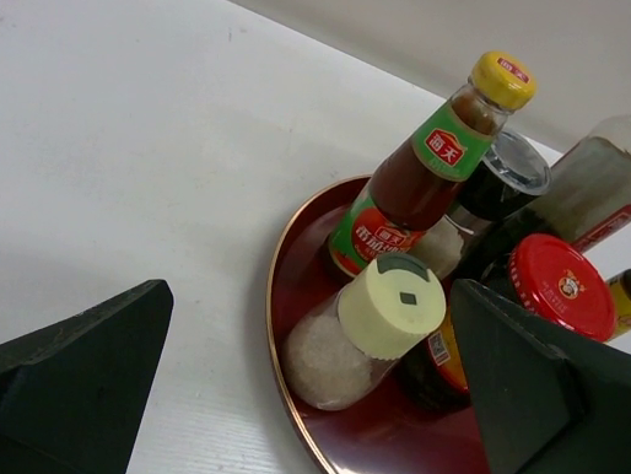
**What lateral offset separates the red-lidded jar at pixel 544,276 from the gripper's fingertips in mm?**
Right by 119 mm

**From the fingertips, how far forward (along the gripper axis) is the red-lidded jar at pixel 544,276 in mm?**
About 59 mm

